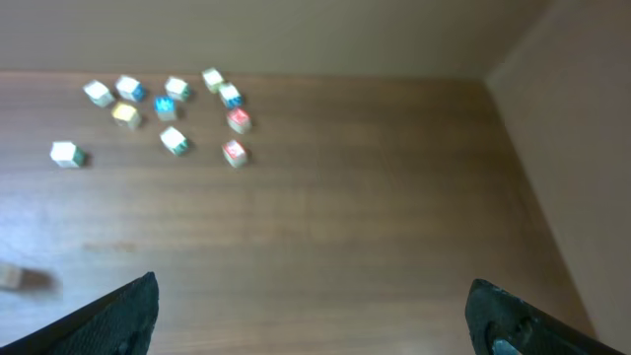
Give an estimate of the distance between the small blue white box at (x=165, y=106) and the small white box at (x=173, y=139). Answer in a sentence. Measured in 3D, the distance from the small blue white box at (x=165, y=106) to the small white box at (x=173, y=139) is 7.6 centimeters.
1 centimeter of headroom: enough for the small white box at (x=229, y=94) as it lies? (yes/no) no
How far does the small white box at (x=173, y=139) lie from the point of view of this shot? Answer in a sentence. In this image, the depth of the small white box at (x=173, y=139) is roughly 58.9 centimeters.
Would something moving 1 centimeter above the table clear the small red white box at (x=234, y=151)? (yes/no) no
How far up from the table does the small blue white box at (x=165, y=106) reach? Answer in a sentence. The small blue white box at (x=165, y=106) stands 3.3 centimeters high.
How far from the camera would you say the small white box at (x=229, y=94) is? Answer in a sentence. From the viewpoint of this photo, the small white box at (x=229, y=94) is 65.3 centimeters away.
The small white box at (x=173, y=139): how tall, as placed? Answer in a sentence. In this pose, the height of the small white box at (x=173, y=139) is 2.9 centimeters.
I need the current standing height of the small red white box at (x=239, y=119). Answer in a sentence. The small red white box at (x=239, y=119) stands 3.2 centimeters high.
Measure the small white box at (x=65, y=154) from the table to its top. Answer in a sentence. In this pose, the height of the small white box at (x=65, y=154) is 3.0 centimeters.
